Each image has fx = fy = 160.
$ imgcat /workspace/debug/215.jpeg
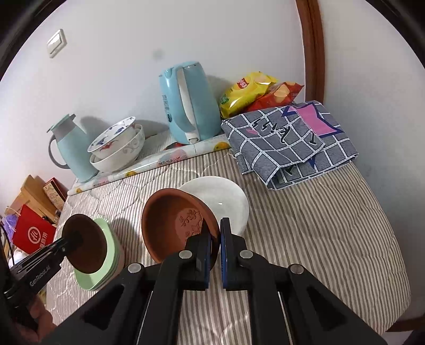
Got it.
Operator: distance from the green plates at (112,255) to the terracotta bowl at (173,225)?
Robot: Approx. 18.4 cm
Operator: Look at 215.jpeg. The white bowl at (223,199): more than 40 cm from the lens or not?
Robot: No
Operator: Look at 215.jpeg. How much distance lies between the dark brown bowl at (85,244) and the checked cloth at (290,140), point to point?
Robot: Approx. 39.1 cm
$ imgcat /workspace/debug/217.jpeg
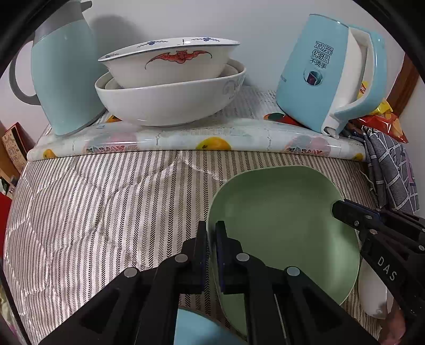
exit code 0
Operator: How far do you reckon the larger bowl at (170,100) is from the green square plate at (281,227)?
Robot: Approx. 15.5 cm
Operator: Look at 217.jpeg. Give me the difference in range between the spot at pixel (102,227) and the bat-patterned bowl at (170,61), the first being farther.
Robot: Approx. 2.2 cm
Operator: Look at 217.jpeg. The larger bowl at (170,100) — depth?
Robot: Approx. 12.6 cm
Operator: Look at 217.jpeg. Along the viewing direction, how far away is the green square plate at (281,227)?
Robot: Approx. 14.1 cm
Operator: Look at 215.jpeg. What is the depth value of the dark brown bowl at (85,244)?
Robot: Approx. 14.4 cm
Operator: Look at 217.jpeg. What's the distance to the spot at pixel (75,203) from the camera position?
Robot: Approx. 13.9 cm
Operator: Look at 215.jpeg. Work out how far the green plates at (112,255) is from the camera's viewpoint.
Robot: Approx. 21.4 cm
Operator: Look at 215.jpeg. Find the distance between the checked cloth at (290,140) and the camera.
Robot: Approx. 30.7 cm
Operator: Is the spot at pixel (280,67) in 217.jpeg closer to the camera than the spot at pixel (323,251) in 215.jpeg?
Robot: No
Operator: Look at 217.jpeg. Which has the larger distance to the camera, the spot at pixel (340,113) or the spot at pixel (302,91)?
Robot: The spot at pixel (302,91)
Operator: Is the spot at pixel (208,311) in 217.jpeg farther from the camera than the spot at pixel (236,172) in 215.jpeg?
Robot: No
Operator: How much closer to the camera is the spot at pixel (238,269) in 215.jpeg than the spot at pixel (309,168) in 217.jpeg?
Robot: 7.2 cm
